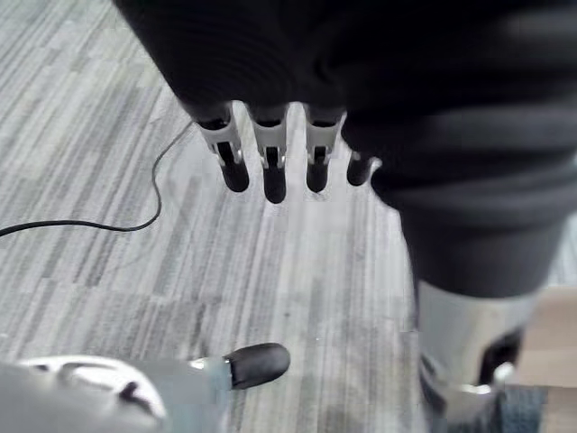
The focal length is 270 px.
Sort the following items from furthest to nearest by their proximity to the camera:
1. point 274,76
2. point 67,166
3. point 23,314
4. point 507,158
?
point 67,166 > point 23,314 > point 274,76 > point 507,158

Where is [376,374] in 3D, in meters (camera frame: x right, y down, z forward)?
(0.161, 0.303, 0.553)

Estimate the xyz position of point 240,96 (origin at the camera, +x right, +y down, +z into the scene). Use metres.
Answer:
(-0.016, -0.037, 0.078)

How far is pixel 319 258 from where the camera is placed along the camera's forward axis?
2.041 feet

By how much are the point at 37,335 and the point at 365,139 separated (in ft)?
2.19

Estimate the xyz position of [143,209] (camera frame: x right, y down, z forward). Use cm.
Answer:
(-33.6, -3.3, 59.7)

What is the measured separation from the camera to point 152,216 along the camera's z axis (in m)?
0.59

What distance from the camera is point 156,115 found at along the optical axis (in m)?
0.70

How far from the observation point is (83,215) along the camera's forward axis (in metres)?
0.57

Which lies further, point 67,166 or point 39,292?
point 67,166

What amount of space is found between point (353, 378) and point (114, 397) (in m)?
0.48

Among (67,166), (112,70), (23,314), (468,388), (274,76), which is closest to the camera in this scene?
(274,76)

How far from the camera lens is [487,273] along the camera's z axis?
60mm

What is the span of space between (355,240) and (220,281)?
0.32m

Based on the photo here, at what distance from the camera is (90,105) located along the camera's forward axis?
68.2 centimetres

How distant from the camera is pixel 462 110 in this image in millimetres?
48

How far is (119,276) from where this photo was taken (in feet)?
1.76

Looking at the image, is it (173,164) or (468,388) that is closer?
(468,388)

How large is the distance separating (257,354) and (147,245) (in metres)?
0.32

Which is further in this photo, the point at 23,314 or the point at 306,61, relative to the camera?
the point at 23,314

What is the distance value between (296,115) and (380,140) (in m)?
0.77

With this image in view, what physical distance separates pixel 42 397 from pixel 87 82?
857 millimetres

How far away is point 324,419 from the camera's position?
1.678 feet
